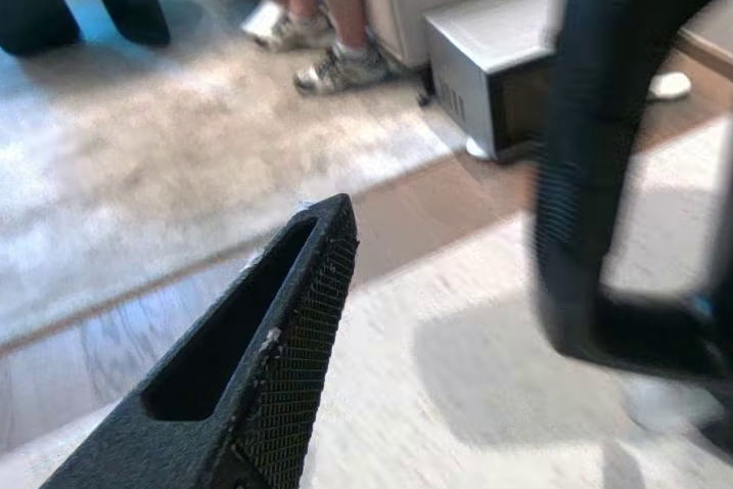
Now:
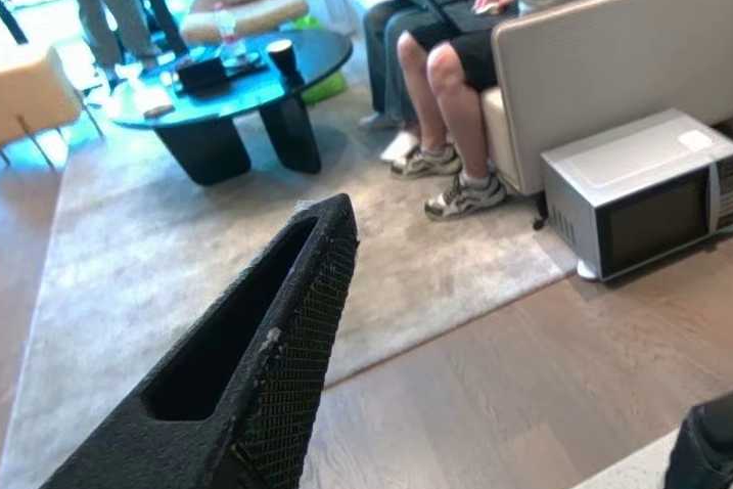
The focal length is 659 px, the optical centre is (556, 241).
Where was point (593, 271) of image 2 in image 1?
[484, 149]
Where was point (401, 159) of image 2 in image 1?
[266, 31]
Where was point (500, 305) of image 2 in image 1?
[380, 185]
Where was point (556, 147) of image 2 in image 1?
[443, 8]
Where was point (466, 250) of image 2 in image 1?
[342, 127]
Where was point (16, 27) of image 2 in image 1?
out of view
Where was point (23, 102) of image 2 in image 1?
out of view
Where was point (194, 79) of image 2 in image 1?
out of view
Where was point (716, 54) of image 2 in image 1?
out of view
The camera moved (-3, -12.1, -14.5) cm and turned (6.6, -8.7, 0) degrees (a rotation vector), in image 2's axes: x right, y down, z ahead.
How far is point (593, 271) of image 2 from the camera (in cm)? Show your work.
Same point in image 1: (484, 149)
Lens distortion: small
Corrected for the turn = (484, 149) rotated by (-6.6, 8.7, 0) degrees = (585, 226)
Shift in y = 226 - 271 = -45 px
Pixels from centre = 226 - 241 = -15 px
Depth = (focal length · move down - pixels from centre · move ahead) / shift = (659 · (-12.1) - (-15) · (-14.5)) / (-45) = (-7973.9 - 217.5) / (-45) = -8191.4 / (-45) = 182.0 cm
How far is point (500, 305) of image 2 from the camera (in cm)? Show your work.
Same point in image 1: (380, 185)
Lens distortion: small
Corrected for the turn = (380, 185) rotated by (-6.6, 8.7, 0) degrees = (484, 262)
Shift in y = 262 - 305 = -43 px
Pixels from centre = 262 - 241 = 21 px
Depth = (focal length · move down - pixels from centre · move ahead) / shift = (659 · (-12.1) - 21 · (-14.5)) / (-43) = (-7973.9 - (-304.5)) / (-43) = -7669.4 / (-43) = 178.4 cm
